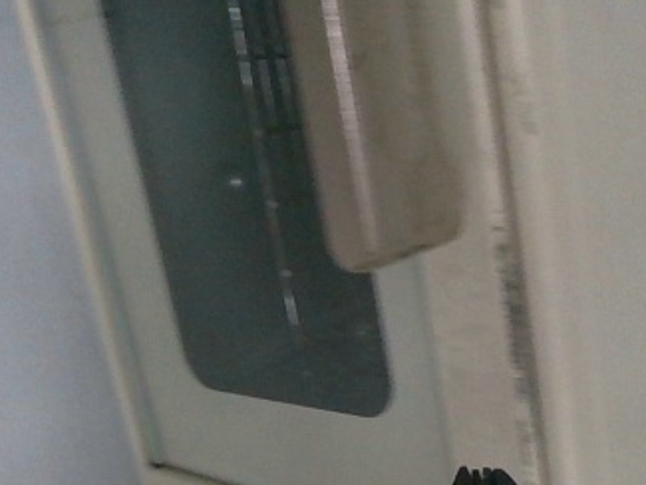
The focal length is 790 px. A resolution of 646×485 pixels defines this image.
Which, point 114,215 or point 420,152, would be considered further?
point 114,215

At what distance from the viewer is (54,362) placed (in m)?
0.30

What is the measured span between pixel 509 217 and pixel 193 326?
4.98 inches

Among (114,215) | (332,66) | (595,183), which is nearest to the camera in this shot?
(332,66)

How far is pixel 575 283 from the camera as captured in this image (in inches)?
6.12

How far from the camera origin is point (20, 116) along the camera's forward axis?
0.970 ft

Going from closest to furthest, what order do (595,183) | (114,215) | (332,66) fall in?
(332,66) < (595,183) < (114,215)

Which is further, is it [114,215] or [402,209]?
[114,215]

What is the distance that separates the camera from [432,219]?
0.485 feet

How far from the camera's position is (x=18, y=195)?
0.29 metres

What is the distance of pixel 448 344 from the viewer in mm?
167

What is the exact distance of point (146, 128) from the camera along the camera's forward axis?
240mm

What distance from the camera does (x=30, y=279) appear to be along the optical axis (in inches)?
11.59

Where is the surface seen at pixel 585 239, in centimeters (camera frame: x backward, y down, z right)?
(-15.8, -0.1, 5.4)

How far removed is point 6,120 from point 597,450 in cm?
23.0

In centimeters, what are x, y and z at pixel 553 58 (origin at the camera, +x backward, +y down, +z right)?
(-14.9, -3.5, 4.4)

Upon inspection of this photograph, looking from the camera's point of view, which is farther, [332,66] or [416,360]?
[416,360]

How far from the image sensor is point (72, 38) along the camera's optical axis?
25.2 cm

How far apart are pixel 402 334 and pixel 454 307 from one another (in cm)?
2.1

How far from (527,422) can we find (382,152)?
6.4 centimetres

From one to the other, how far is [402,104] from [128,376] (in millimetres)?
172

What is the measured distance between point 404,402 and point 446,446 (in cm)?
1.5

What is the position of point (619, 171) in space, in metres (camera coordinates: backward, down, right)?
(-0.170, -0.015, 0.065)
